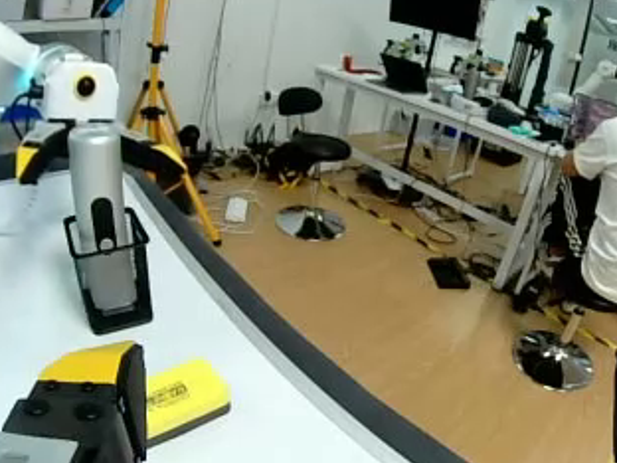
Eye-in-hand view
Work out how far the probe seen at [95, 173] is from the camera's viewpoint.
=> around 0.324 m
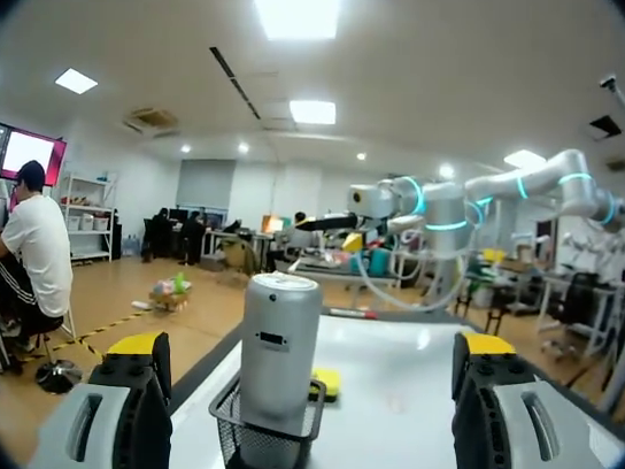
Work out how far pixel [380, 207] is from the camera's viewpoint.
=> around 0.495 m
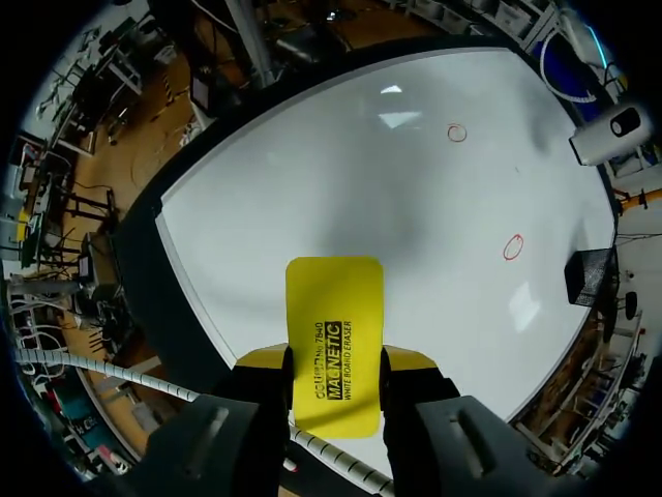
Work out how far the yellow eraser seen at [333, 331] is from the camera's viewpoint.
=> around 0.092 m
